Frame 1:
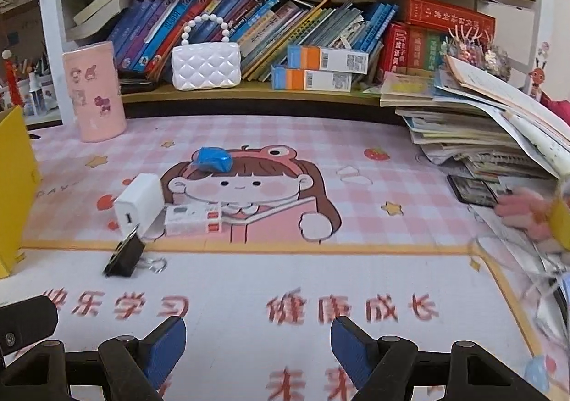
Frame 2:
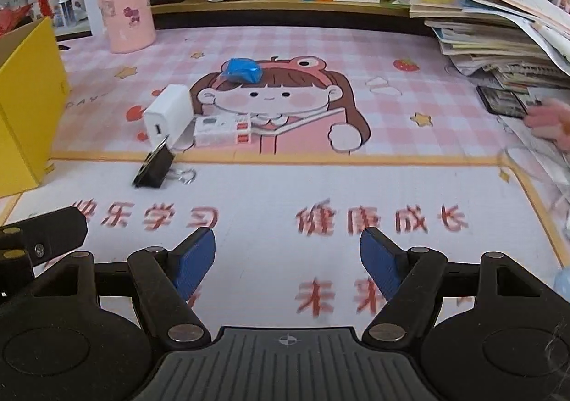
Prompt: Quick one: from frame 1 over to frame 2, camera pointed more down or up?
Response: down

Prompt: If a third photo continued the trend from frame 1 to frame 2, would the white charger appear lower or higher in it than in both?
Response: higher

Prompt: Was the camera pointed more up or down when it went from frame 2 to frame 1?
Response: up

